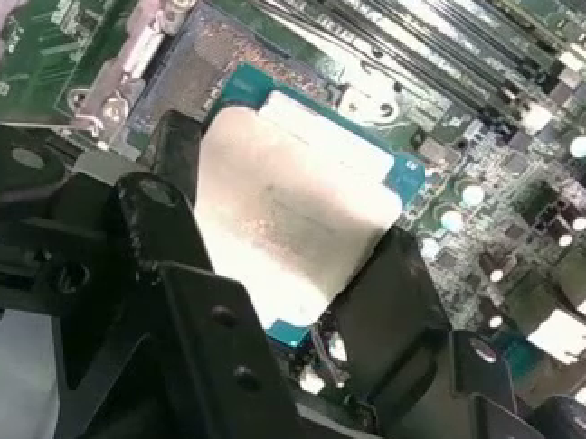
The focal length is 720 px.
**Question:** please estimate depth for the point at (310, 223)
**Answer:** 14.6 centimetres

**Question:** From this vantage point, how far off is the point at (259, 208)?
**Answer:** 14.4 centimetres

**Question:** Identify whichever of the point at (132, 60) and the point at (485, 374) lies farther from the camera.
**Answer:** the point at (132, 60)

**Question:** Let me check the distance from the point at (80, 394) to the point at (355, 376).
**Answer:** 5.9 centimetres

**Question:** The point at (207, 262) and the point at (355, 376): which one is nearer to the camera?
**Answer:** the point at (207, 262)

